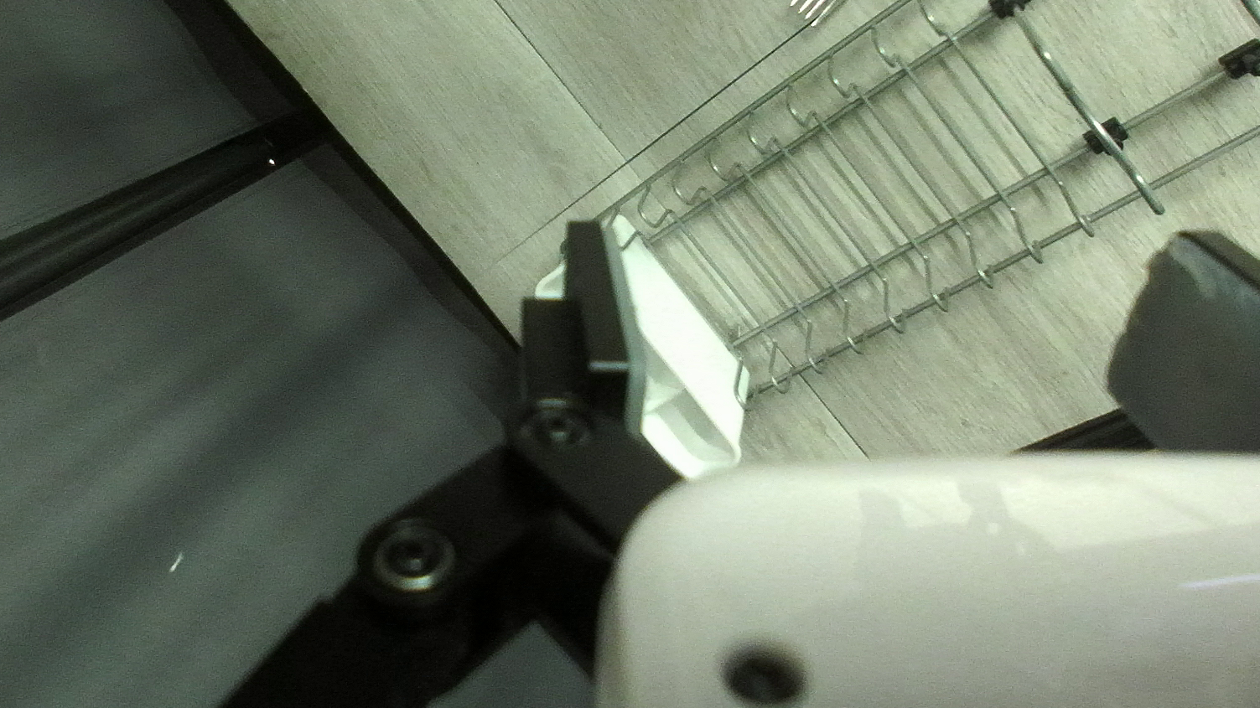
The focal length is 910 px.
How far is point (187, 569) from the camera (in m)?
0.470
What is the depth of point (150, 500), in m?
0.481
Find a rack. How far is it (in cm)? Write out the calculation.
Pixel: (848, 206)
Edge pixels: (895, 1), (1062, 239)
Apparent size = √((1062 − 895)² + (239 − 1)²) = 291 px
Real size ≈ 16.5 cm
Distance from the camera = focal length × real size / apparent size = 910 × 16.5 / 291 = 51.6 cm
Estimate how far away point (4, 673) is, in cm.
39.5
